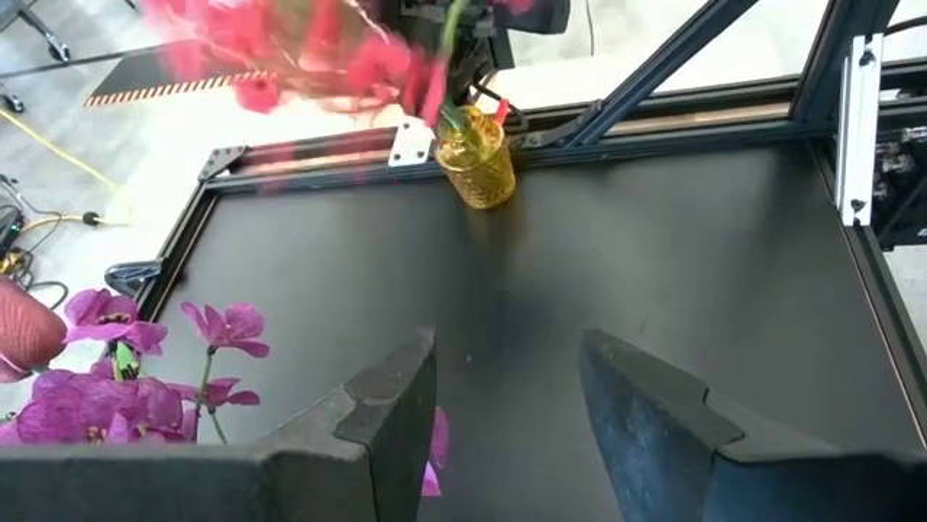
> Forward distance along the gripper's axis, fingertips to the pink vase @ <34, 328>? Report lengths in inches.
Roughly 2.7 in.
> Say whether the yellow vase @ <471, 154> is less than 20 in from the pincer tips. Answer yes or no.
Yes.
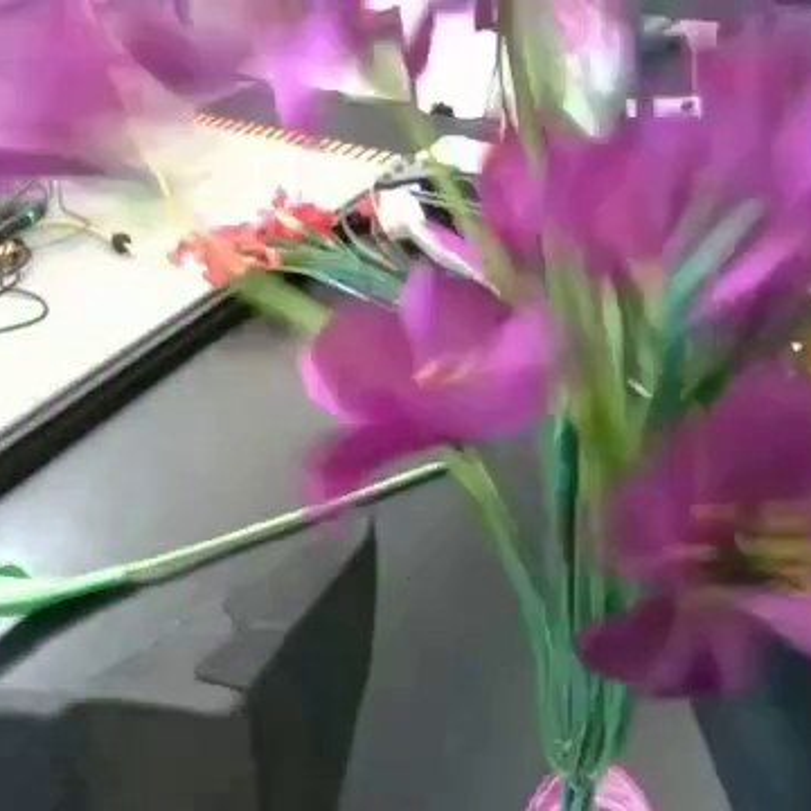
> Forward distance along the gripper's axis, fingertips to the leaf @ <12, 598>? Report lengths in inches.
Roughly 8.2 in.
